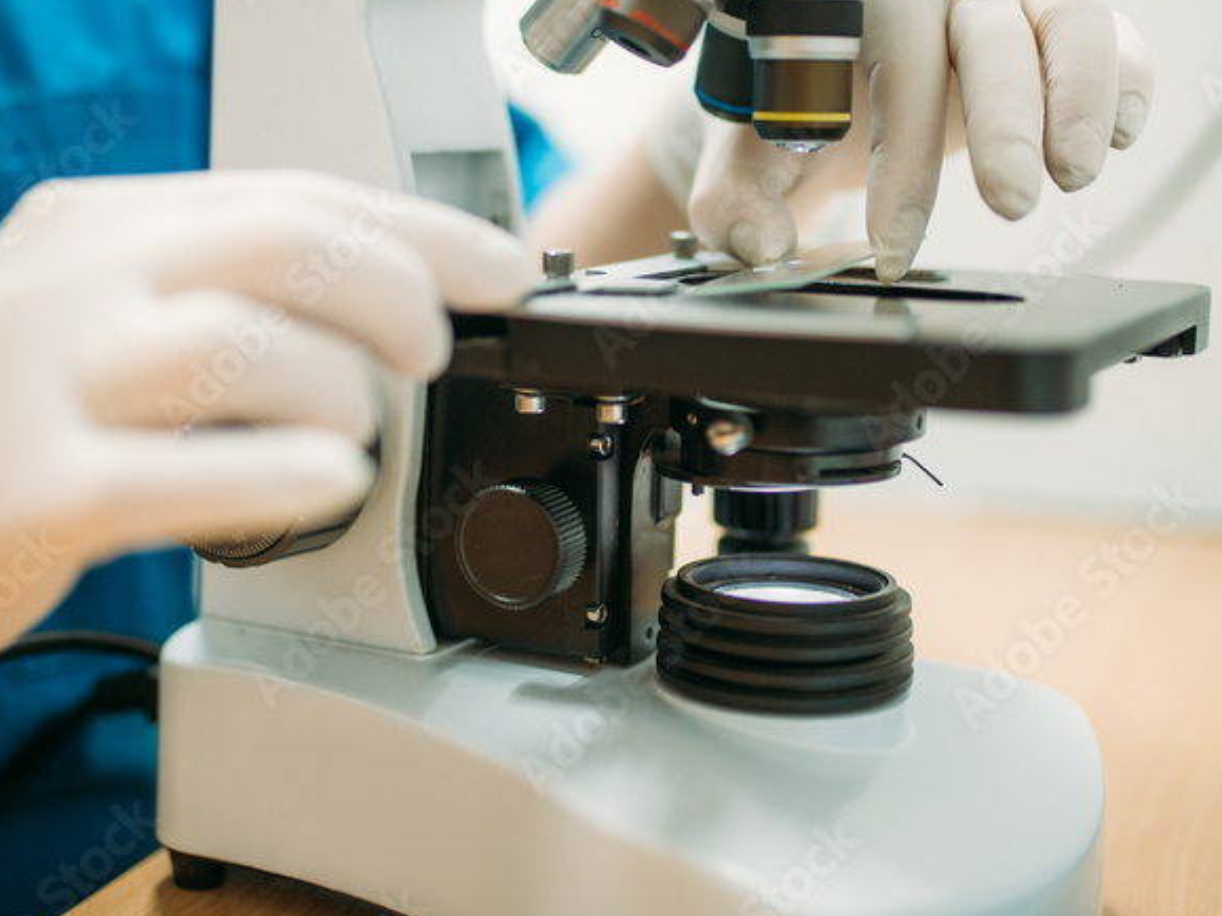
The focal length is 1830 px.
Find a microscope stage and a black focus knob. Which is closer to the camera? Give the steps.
Microscope stage: pixel (830, 338), depth ≈ 33.8 cm
Black focus knob: pixel (522, 543), depth ≈ 40.1 cm
Compare the depths: 33.8 < 40.1
Closer: microscope stage
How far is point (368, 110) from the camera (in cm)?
42.2
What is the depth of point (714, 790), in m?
0.371
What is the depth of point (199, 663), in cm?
42.7
